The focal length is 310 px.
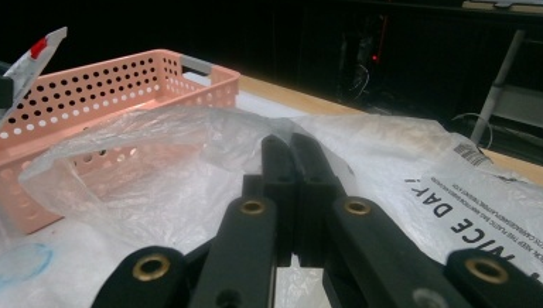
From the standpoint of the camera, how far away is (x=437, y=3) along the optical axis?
5.564 ft

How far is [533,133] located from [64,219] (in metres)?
1.866

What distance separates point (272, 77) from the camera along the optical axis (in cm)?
160.9

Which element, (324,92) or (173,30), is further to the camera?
(324,92)

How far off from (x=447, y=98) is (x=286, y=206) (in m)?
1.839

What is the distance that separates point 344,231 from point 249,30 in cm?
152.9

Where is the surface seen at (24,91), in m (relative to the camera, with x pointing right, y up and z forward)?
(-0.181, 0.046, 0.217)

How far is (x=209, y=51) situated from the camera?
1.473 meters

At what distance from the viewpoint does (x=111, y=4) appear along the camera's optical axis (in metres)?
1.048

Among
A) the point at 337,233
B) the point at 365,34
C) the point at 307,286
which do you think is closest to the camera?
the point at 337,233

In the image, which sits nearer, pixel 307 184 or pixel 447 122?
pixel 307 184

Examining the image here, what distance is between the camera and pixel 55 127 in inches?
16.86

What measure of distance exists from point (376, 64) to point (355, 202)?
2.106 m

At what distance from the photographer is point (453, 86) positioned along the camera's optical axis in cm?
159.4

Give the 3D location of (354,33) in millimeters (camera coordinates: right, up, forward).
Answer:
(496, 728, 1849)

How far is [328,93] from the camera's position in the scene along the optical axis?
178.6cm

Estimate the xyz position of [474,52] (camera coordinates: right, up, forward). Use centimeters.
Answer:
(95.6, 47.7, 146.1)

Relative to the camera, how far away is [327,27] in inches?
61.63

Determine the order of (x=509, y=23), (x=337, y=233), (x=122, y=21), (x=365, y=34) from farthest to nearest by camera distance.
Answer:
(x=365, y=34) > (x=122, y=21) > (x=509, y=23) > (x=337, y=233)

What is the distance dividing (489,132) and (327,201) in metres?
1.714

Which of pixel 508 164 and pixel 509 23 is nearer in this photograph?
pixel 508 164

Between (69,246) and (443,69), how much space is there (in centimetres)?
180.4

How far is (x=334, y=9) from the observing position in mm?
1096
